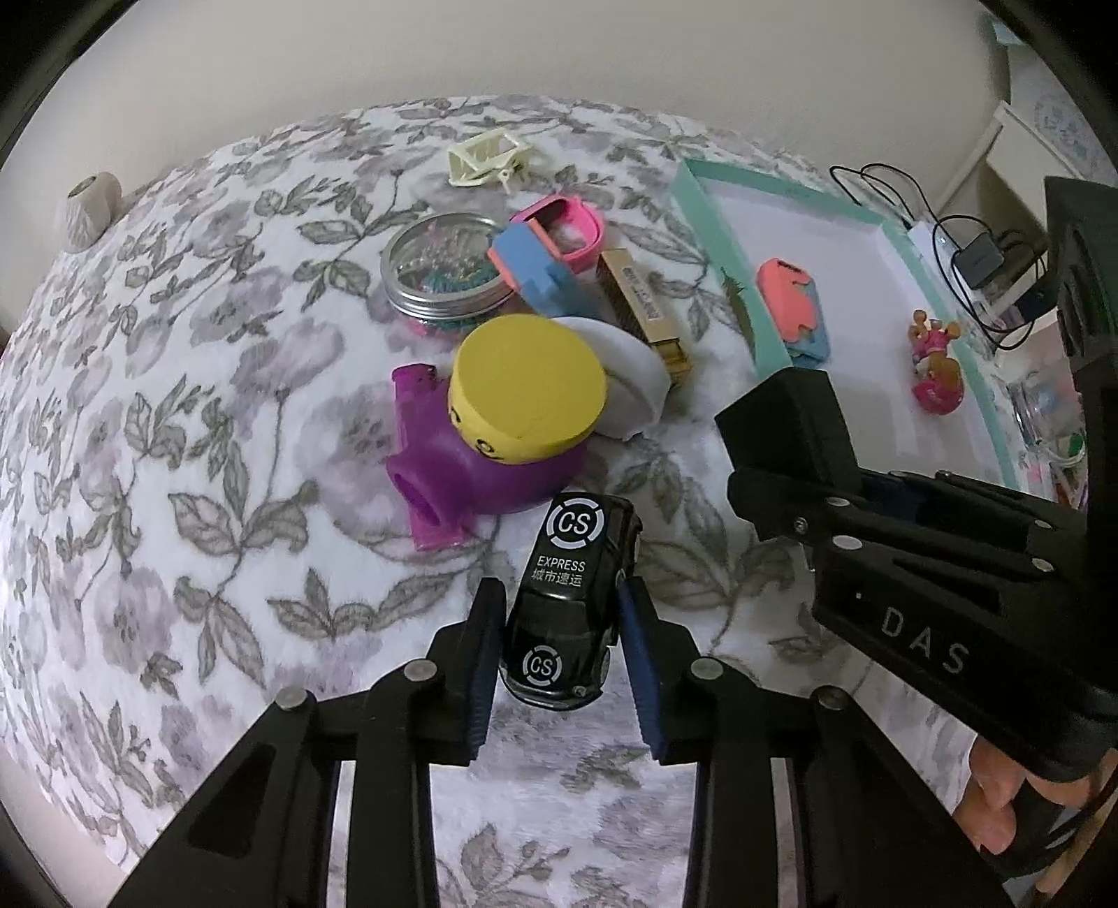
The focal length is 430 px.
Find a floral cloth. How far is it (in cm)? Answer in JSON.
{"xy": [207, 547], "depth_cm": 14.5}
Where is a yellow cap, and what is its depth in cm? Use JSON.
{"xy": [525, 379], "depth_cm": 11.3}
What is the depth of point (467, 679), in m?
0.076
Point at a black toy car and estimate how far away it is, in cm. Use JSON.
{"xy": [560, 632], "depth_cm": 10.7}
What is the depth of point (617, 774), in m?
0.136
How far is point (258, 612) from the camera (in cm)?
14.1
